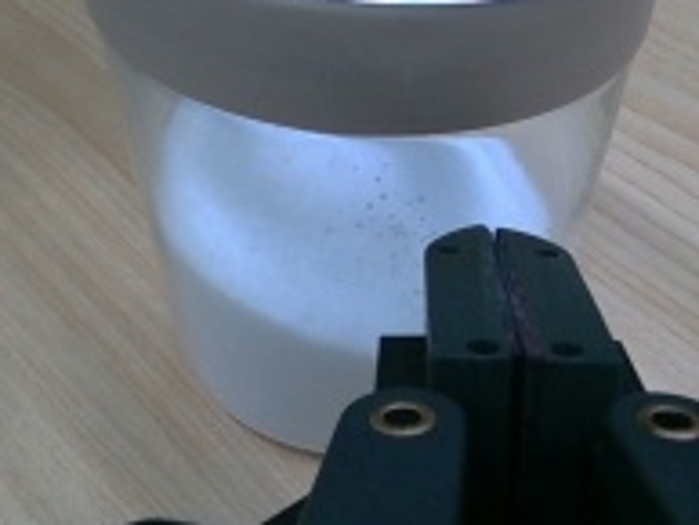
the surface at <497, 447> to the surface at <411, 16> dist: 4 cm
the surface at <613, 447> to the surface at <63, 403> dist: 12 cm
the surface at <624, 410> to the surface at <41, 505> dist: 11 cm
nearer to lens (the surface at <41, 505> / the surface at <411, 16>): the surface at <411, 16>
